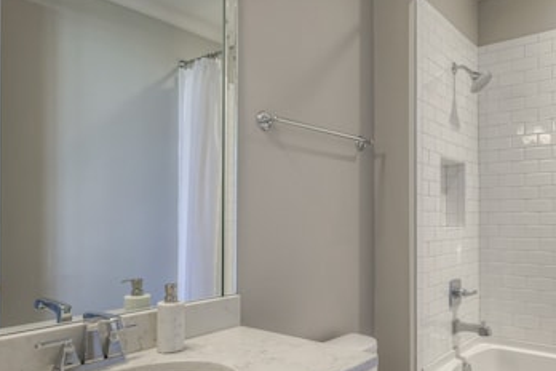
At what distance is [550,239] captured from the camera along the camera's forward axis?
2341mm

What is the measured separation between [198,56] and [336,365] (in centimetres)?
103

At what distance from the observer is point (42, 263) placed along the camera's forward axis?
1172mm

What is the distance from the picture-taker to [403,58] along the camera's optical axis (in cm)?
207

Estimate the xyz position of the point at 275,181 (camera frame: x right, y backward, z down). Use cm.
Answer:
(0, -169, -1)

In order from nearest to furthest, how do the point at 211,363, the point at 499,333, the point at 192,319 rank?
the point at 211,363
the point at 192,319
the point at 499,333

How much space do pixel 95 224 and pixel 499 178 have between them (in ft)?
7.31

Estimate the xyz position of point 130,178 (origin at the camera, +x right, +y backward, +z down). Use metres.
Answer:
(-0.40, -1.35, -0.01)

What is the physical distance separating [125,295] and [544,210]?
2.22m

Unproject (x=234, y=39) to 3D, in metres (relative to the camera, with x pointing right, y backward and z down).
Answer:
(-0.13, -1.58, -0.48)

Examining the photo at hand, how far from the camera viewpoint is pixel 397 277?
2005mm

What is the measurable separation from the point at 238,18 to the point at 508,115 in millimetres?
1791

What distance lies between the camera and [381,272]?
2064mm

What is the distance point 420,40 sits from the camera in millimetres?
2144

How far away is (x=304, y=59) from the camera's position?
5.99 ft

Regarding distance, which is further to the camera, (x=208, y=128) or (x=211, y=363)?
(x=208, y=128)

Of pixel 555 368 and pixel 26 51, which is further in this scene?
pixel 555 368

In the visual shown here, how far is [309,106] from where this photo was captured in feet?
6.01

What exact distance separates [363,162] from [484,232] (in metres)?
1.08

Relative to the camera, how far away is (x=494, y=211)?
101 inches

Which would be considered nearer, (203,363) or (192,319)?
(203,363)

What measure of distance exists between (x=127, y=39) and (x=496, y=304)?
92.6 inches

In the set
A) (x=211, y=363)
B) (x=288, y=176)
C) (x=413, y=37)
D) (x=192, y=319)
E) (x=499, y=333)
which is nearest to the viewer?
(x=211, y=363)
